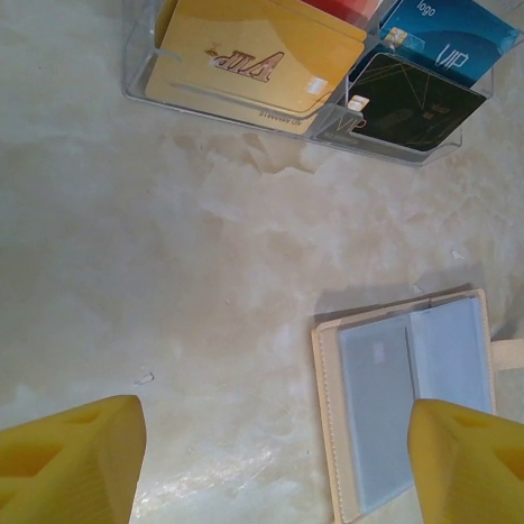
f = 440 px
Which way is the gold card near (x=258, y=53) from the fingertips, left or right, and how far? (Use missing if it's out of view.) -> left by 0.8cm
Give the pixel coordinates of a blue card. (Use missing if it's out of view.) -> (x=448, y=42)
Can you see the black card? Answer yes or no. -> yes
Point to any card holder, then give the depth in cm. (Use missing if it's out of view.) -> (x=398, y=406), 25.0cm
